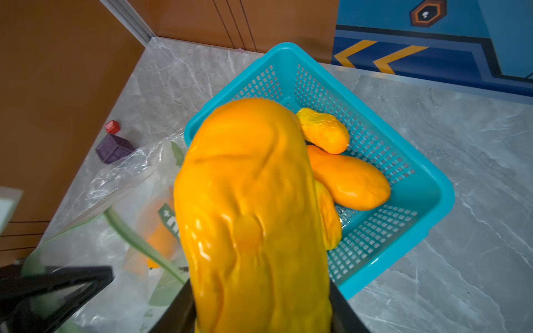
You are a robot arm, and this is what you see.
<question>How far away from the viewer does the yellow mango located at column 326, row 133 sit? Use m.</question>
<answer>0.315</answer>
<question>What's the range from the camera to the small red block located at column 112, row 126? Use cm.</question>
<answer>53.0</answer>
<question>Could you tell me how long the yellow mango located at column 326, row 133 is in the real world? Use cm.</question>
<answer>10.8</answer>
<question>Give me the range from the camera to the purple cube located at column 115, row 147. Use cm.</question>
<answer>46.0</answer>
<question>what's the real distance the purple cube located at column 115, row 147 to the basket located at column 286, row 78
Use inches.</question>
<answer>17.1</answer>
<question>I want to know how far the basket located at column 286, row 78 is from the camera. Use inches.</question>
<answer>15.2</answer>
